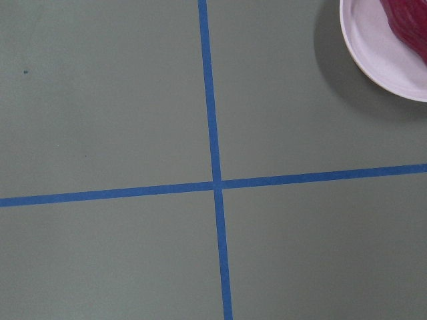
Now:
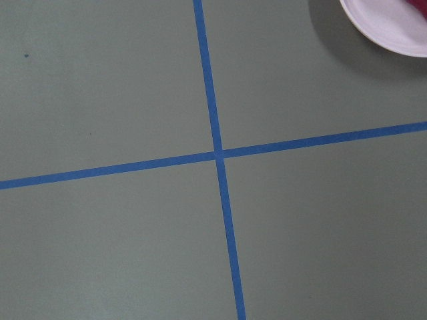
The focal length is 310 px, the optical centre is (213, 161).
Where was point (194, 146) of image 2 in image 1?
[192, 175]
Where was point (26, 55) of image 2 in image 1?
[25, 72]
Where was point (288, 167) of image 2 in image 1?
[287, 202]
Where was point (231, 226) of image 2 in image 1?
[226, 259]
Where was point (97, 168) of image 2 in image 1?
[90, 191]
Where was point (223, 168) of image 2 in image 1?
[221, 199]
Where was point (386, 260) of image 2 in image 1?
[382, 302]
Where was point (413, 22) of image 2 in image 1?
[414, 66]
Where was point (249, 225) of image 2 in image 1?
[244, 259]
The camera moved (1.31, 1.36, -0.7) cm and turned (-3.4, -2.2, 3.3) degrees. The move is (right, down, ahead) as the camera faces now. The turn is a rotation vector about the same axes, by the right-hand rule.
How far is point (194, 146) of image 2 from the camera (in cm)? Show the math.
In image 1: (192, 175)
Lens distortion: small
With the camera's turn undone = (192, 175) rotated by (3.4, 2.2, -3.3) degrees = (204, 157)
Disparity in y = 157 − 146 = 11 px
Pixels from centre = 157 − 161 = -4 px
Depth = (focal length × move down − pixels from centre × move ahead) / disparity = (310 × 1.36 − (-4) × (-0.7)) / 11 = (421.6 − 2.8) / 11 = 418.8 / 11 = 38.1 cm
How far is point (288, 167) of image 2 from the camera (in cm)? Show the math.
In image 1: (287, 202)
Lens distortion: small
With the camera's turn undone = (287, 202) rotated by (3.4, 2.2, -3.3) degrees = (301, 179)
Disparity in x = 301 − 288 = 13 px
Pixels from centre = 301 − 213 = 88 px
Depth = (focal length × move right − pixels from centre × move ahead) / disparity = (310 × 1.31 − 88 × (-0.7)) / 13 = (406.1 − (-61.6)) / 13 = 467.7 / 13 = 36.0 cm
